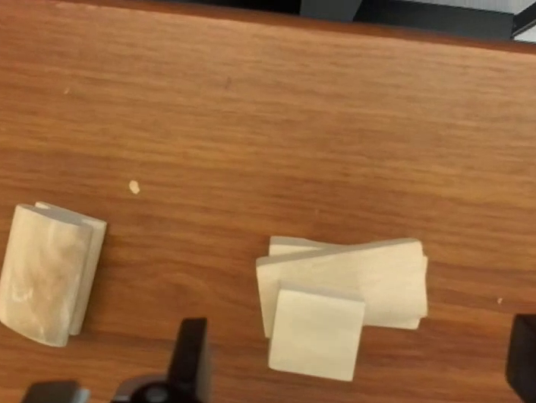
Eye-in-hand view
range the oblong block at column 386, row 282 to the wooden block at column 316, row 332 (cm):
3.5
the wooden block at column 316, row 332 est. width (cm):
3.4
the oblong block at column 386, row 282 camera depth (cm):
22.1
